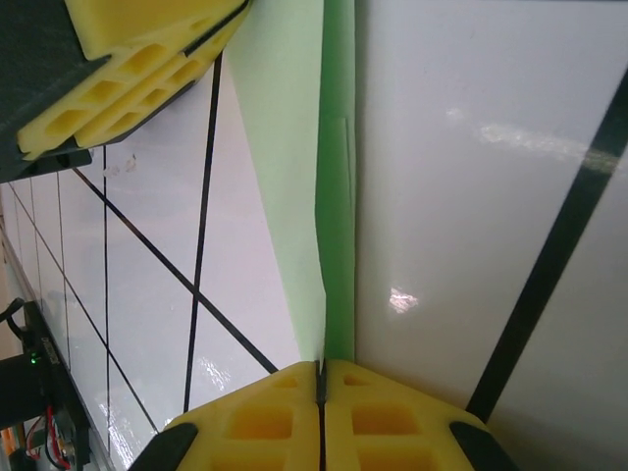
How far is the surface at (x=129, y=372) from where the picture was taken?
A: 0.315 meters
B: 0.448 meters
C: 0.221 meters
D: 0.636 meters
C
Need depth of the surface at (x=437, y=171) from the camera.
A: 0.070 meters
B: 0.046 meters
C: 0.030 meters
A
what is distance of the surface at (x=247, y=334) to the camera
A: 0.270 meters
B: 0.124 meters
B
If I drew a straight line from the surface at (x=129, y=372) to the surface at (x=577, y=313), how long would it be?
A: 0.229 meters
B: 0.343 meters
A
